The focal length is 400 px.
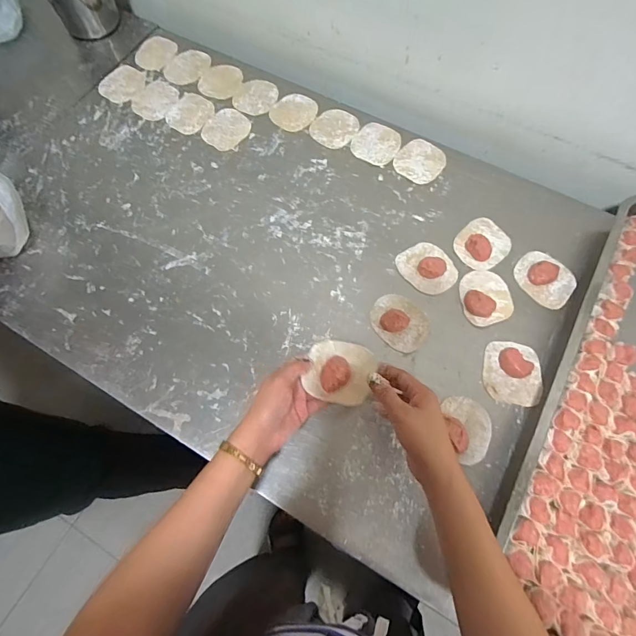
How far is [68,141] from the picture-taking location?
2.261 ft

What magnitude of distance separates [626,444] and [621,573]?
138 millimetres

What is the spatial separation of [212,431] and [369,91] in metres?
0.61

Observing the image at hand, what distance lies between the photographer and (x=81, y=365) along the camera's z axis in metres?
0.56

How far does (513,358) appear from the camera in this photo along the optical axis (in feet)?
1.74

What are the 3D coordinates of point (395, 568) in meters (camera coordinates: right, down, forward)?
(0.090, 0.289, 0.464)

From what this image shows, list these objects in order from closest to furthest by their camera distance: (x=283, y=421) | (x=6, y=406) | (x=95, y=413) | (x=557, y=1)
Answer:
(x=283, y=421) → (x=557, y=1) → (x=6, y=406) → (x=95, y=413)

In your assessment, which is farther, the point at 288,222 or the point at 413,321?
the point at 288,222

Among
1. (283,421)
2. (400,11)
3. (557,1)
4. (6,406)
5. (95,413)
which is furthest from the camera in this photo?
(95,413)

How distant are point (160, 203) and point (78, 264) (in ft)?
0.51

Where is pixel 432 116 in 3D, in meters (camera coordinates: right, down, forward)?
(0.190, -0.336, 0.670)

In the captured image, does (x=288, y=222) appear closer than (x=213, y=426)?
No

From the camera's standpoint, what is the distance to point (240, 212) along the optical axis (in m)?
0.64

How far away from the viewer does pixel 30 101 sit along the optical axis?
0.72 metres

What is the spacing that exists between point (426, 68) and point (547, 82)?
17.5cm

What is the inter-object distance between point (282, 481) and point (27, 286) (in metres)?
0.47

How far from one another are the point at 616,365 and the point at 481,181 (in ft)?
1.08

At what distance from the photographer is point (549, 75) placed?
0.56 meters

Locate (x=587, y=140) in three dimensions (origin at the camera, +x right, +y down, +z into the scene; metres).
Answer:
(0.398, -0.262, 0.594)

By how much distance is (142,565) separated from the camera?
329 millimetres

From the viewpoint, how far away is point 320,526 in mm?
478

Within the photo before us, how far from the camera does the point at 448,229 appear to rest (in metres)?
0.62

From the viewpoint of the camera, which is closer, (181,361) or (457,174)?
(181,361)
